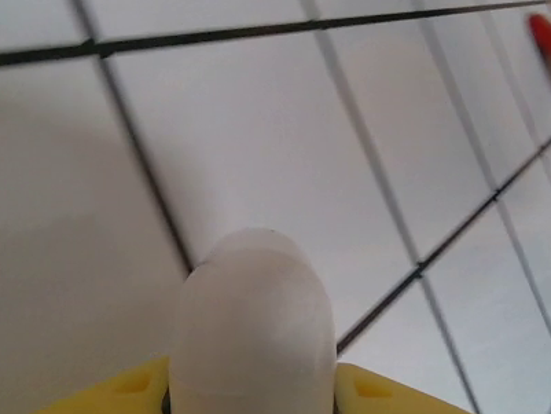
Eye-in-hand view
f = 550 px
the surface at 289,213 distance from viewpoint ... 16.5 cm
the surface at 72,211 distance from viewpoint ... 11.4 cm
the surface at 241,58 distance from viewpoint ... 16.7 cm
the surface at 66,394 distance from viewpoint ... 10.4 cm
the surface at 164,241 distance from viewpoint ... 12.9 cm
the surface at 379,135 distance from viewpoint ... 21.5 cm
